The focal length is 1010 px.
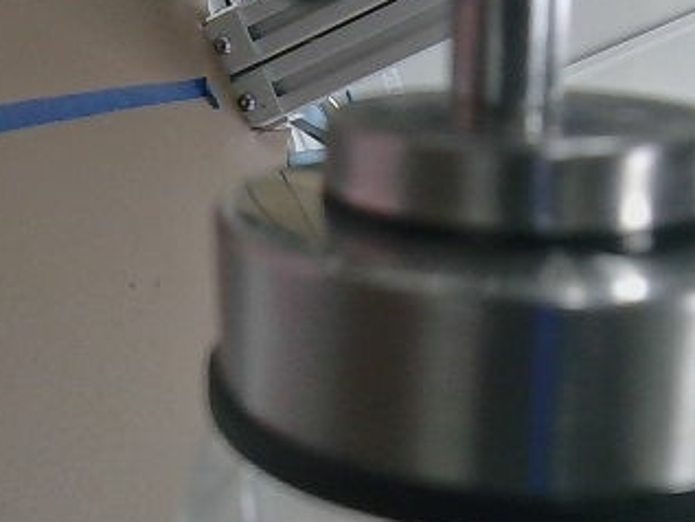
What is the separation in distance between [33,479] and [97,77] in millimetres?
200

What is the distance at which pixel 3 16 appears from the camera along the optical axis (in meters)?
0.396

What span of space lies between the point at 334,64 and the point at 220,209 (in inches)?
4.77

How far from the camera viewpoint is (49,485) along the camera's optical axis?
312mm

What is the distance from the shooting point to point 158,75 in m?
0.505

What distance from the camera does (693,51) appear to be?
7.563 feet

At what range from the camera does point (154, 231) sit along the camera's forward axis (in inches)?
17.34

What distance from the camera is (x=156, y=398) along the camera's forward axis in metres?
0.390

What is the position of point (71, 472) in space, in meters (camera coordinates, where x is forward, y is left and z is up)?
(0.325, 0.089, -0.068)

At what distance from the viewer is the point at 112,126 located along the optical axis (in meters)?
0.441

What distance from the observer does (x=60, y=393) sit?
1.101 feet

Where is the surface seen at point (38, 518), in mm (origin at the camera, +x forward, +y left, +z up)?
(302, 93, -78)

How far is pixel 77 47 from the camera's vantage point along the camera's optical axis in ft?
1.440

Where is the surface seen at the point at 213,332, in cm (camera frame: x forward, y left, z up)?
(45.4, 6.0, -3.2)
